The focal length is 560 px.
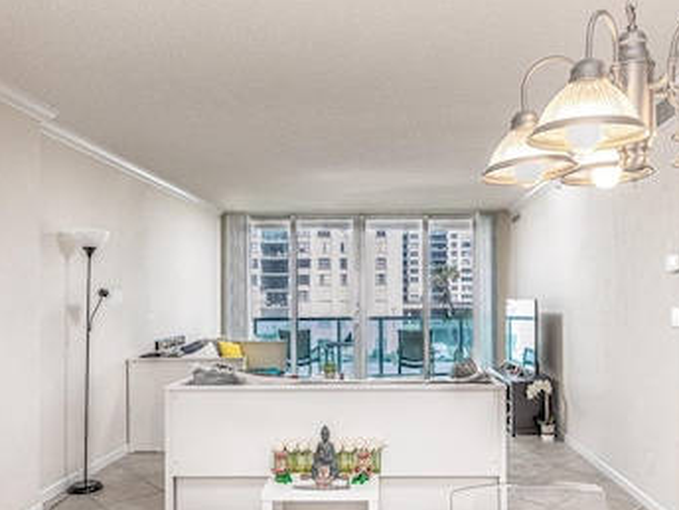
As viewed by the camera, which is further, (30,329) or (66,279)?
(66,279)

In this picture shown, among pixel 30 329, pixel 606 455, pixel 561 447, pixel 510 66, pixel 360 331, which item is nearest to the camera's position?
pixel 510 66

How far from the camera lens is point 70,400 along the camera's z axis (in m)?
4.12

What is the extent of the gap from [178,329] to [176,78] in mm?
3746

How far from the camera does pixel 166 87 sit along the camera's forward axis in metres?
3.28

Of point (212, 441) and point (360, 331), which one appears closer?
point (212, 441)

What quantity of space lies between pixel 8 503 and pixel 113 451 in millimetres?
1473

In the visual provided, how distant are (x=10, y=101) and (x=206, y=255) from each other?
4.12 meters

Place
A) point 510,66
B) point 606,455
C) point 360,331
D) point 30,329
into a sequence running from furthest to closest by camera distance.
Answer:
point 360,331 → point 606,455 → point 30,329 → point 510,66

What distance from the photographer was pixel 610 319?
4.07 m

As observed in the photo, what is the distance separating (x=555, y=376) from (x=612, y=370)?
1505 mm

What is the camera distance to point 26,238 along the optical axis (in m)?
3.47

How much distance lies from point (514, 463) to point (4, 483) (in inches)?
143

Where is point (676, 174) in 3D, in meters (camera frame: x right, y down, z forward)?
(1.88, -0.44, 3.10)

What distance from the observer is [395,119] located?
150 inches

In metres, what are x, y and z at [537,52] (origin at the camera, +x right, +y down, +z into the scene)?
(0.96, -0.97, 2.73)

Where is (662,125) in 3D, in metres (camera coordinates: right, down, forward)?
(2.01, -0.80, 3.47)

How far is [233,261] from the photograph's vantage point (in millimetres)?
7942

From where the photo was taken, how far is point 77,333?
4269 millimetres

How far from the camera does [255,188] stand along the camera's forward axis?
623cm

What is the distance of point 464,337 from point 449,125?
4.50m

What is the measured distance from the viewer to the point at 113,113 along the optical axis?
12.3 ft
